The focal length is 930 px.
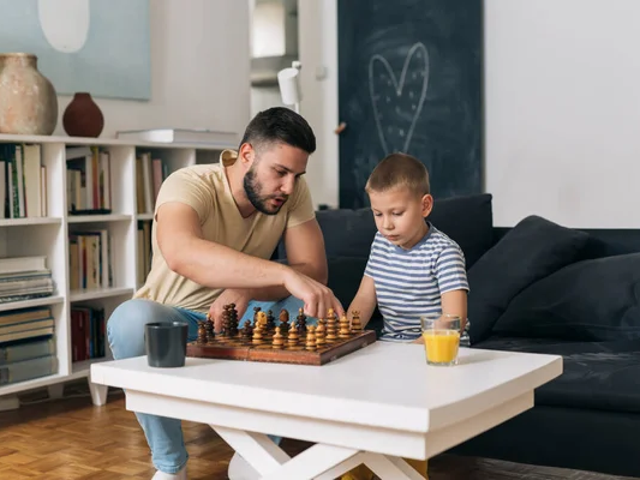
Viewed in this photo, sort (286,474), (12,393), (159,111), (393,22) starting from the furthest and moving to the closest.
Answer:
(393,22), (159,111), (12,393), (286,474)

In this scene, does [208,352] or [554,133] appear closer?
[208,352]

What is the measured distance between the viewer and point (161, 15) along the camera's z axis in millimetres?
4336

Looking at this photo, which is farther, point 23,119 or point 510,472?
point 23,119

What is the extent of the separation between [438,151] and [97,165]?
1974 mm

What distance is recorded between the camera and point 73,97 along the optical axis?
12.4 ft

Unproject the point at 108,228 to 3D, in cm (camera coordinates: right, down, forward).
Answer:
(-88, -5, 388)

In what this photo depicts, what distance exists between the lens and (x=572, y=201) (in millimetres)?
4616

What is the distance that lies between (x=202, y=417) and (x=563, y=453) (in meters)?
1.05

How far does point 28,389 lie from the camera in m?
3.52

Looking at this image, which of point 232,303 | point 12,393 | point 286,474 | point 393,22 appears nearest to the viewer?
point 286,474

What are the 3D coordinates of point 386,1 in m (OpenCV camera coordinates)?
(0.36, -1.31, 5.13)

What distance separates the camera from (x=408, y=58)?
16.6 ft

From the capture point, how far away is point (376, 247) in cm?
251

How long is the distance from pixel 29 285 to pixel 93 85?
985mm

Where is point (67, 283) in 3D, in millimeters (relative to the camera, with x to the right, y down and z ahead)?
(-949, 165, 3499)

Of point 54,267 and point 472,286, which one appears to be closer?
point 472,286

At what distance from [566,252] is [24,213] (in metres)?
1.94

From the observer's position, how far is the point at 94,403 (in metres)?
3.61

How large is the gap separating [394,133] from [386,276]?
2787 mm

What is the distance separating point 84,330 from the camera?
3.73 m

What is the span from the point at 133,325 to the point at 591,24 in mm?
3184

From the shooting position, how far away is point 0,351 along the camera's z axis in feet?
11.0
